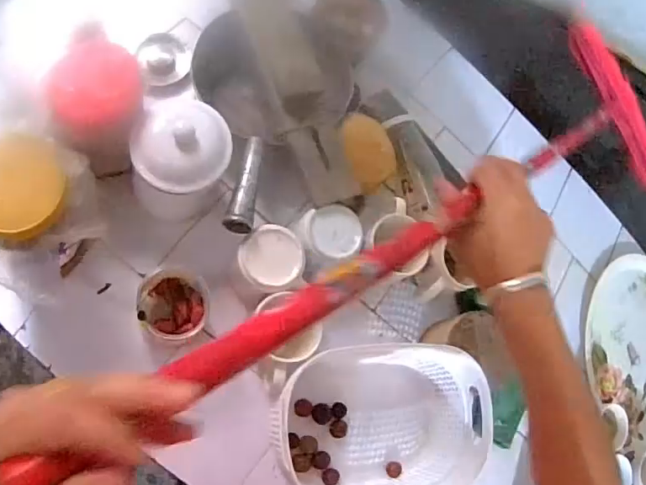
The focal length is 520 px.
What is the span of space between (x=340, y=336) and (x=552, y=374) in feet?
0.96

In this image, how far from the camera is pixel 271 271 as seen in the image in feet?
1.73

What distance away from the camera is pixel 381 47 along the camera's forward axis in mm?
737

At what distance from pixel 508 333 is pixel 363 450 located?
10.93 inches

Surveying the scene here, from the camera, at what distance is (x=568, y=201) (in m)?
0.81

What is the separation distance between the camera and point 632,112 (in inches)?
30.43

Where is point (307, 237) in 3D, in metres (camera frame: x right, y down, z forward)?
(-0.016, -0.005, 0.547)

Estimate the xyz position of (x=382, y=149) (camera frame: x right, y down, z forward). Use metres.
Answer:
(0.073, -0.114, 0.624)

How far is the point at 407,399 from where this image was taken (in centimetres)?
60.8

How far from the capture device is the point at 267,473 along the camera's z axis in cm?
53.4

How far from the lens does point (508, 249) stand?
1.233ft

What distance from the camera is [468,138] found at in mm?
763

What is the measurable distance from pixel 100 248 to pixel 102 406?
391mm

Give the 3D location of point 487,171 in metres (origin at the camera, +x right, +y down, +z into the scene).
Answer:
(0.134, -0.058, 0.405)

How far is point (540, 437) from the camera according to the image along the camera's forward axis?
352 millimetres
